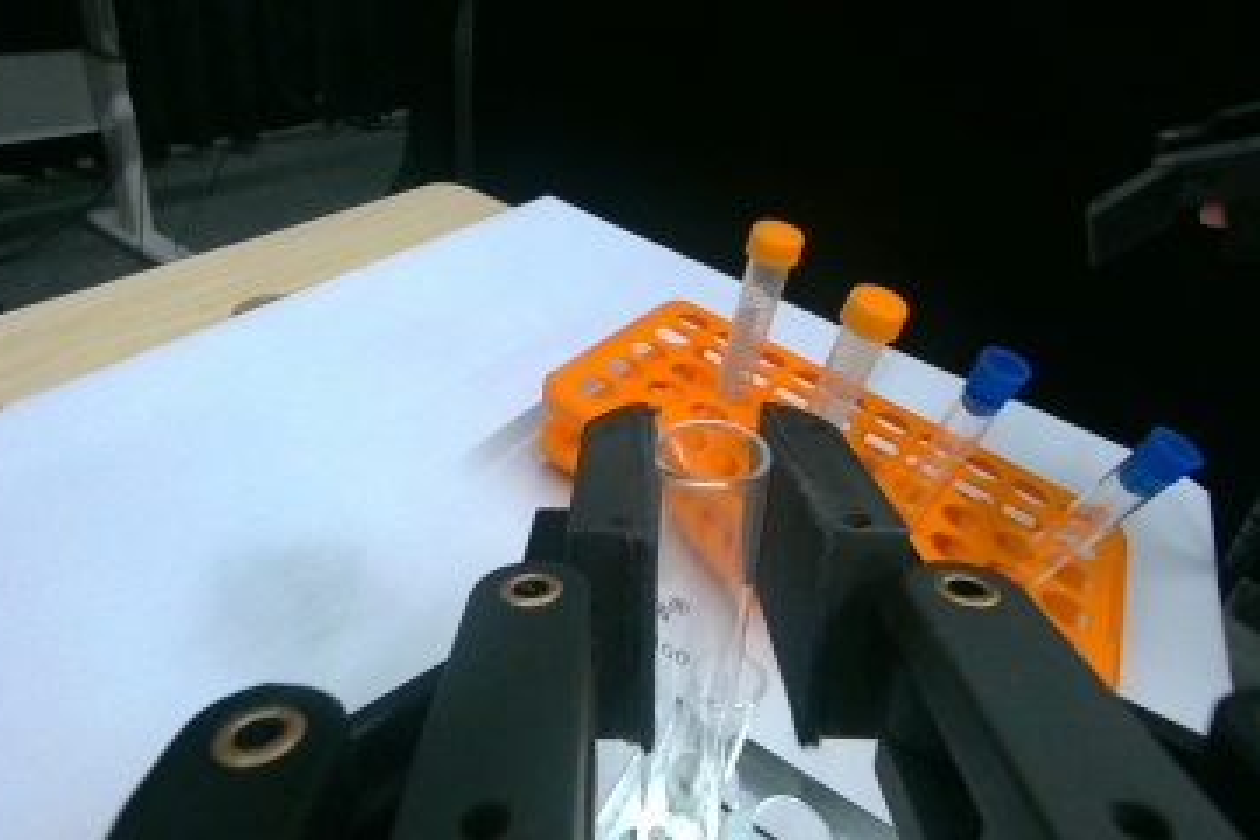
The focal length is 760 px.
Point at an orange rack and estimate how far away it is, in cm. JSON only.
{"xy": [652, 365], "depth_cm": 35.5}
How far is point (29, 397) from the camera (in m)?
0.318
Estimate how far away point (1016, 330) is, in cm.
110.7
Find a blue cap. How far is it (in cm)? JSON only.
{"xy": [1167, 460], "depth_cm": 23.6}
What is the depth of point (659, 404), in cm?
33.4
